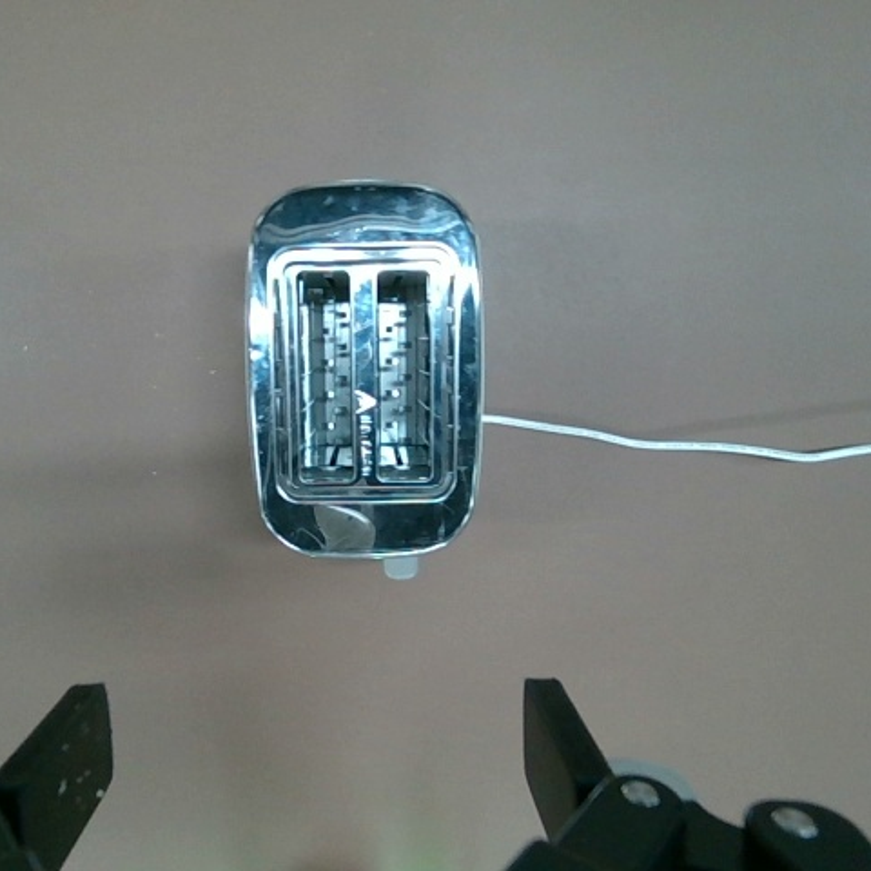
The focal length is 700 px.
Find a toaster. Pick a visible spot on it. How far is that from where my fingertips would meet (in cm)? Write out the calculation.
Where the fingertips would meet: pixel (317, 694), depth ≈ 16.4 cm
Toaster: pixel (363, 374), depth ≈ 46.2 cm
Ahead = object depth - fingertip depth = 46.2 - 16.4 = 29.8 cm
Right of the fingertips ≈ 1.1 cm
Down from the fingertips ≈ -10.2 cm
Distance = √(ahead² + right² + down²) = √(29.8² + 1.1² + (-10.2)²) = 31.5 cm
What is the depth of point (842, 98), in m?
0.60
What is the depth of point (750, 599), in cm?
67.0
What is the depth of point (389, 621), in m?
0.67
